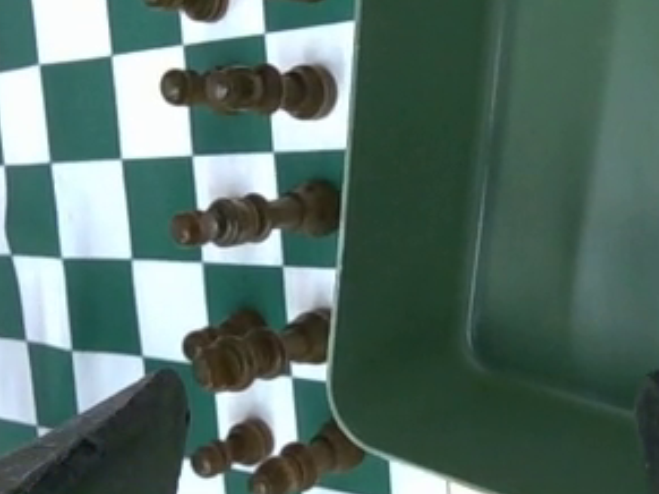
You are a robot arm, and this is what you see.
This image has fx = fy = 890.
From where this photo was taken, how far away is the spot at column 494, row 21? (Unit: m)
Roughly 0.232 m.
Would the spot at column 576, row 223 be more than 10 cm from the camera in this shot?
Yes.
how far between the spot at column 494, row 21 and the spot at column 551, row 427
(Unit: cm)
Roughly 10.7 cm.
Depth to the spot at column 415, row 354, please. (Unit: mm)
Roughly 232 mm.
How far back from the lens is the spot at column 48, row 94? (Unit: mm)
Roughly 356 mm.
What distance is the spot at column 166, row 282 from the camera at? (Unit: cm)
Roughly 32.9 cm.
